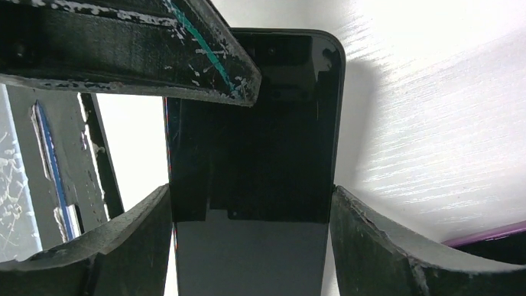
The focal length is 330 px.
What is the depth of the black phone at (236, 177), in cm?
13.8
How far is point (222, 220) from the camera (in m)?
0.144
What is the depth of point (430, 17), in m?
0.133
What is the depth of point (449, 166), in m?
0.134
